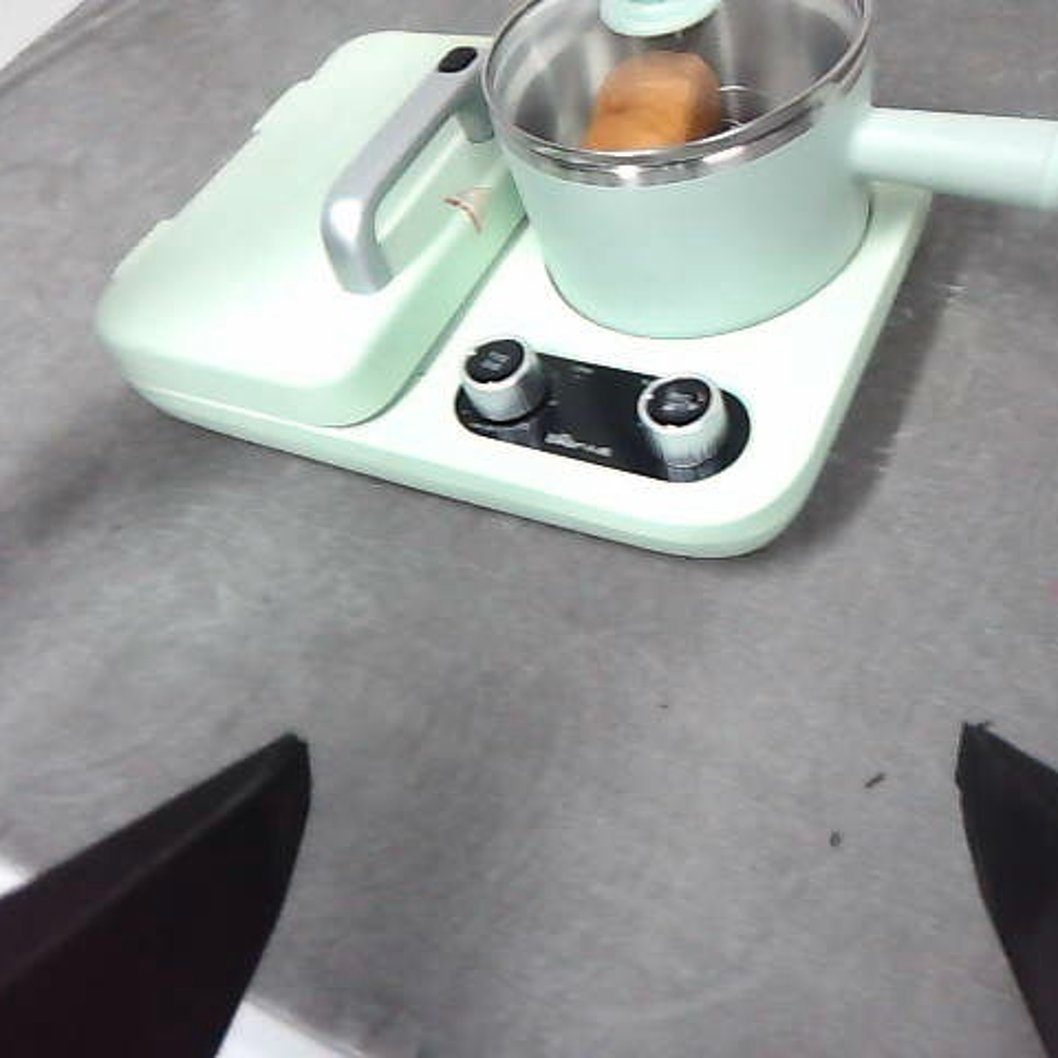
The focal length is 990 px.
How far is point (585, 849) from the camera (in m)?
0.365
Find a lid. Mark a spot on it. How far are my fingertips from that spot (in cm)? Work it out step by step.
Where the fingertips would meet: pixel (640, 764), depth ≈ 12.3 cm
Lid: pixel (549, 93), depth ≈ 42.4 cm
Forward = object depth - fingertip depth = 42.4 - 12.3 = 30.1 cm
Right of the fingertips ≈ -3.6 cm
Down from the fingertips ≈ -21.4 cm
Straight-line distance = sqrt(forward^2 + right^2 + down^2) = sqrt(30.1^2 + (-3.6)^2 + (-21.4)^2) = 37.1 cm
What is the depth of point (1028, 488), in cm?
41.4
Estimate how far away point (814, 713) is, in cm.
37.7
